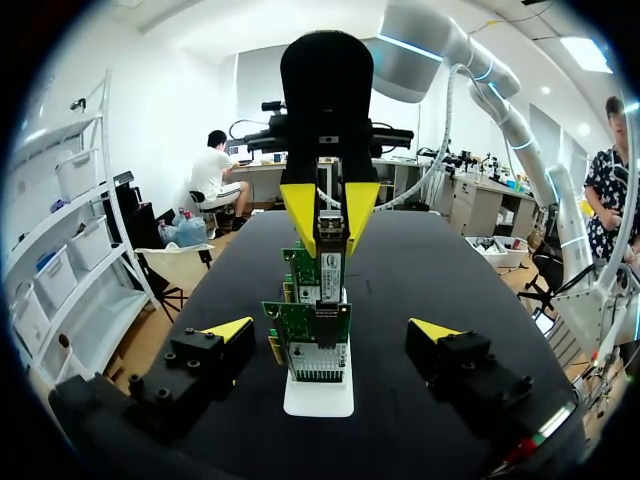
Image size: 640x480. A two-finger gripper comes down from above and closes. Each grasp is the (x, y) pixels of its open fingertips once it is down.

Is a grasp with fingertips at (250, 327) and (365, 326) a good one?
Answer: Yes

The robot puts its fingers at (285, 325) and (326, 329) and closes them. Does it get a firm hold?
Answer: No

